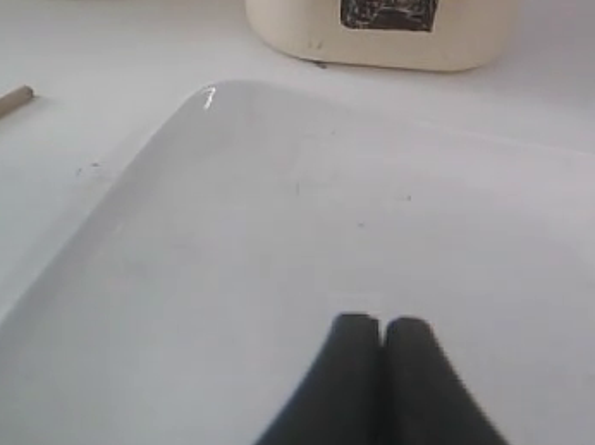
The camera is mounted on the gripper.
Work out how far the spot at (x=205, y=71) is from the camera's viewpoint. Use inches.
Approximately 18.5 in.

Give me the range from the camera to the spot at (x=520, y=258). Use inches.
It's roughly 14.4 in from the lens.

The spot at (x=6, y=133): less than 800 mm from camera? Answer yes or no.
Yes.

